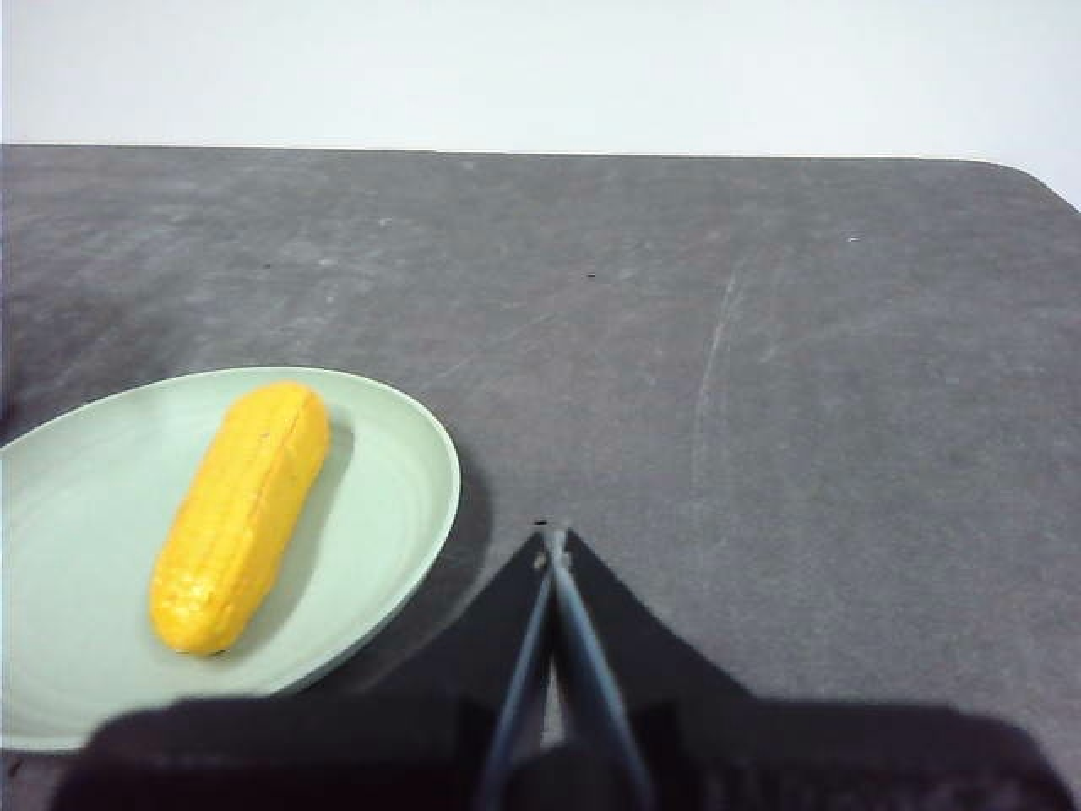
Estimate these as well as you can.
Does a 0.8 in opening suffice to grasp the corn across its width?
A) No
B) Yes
A
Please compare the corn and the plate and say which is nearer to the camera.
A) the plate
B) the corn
B
